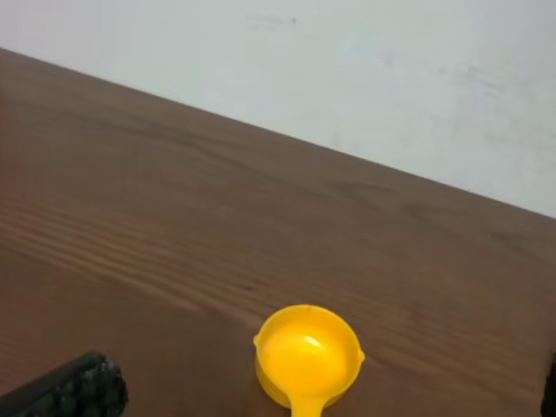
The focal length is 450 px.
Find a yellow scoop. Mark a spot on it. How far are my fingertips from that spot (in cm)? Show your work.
Where the fingertips would meet: pixel (332, 381), depth ≈ 9.5 cm
Yellow scoop: pixel (311, 357), depth ≈ 30.5 cm
Ahead = object depth − fingertip depth = 30.5 − 9.5 = 21.0 cm
Right of the fingertips ≈ -1.7 cm
Down from the fingertips ≈ 5.8 cm
Total distance = √(ahead² + right² + down²) = √(21.0² + (-1.7)² + 5.8²) = 21.9 cm
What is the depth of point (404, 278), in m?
0.410
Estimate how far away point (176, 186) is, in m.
0.439
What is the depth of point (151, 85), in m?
0.610
